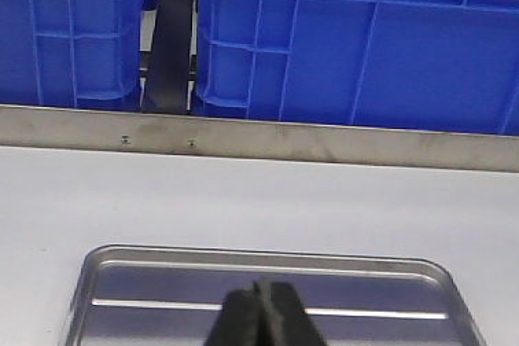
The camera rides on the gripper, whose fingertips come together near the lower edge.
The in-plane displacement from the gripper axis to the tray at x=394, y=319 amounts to 8.3 centimeters right and 16.6 centimeters down.
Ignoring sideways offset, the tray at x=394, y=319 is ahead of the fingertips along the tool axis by 25.0 centimeters.
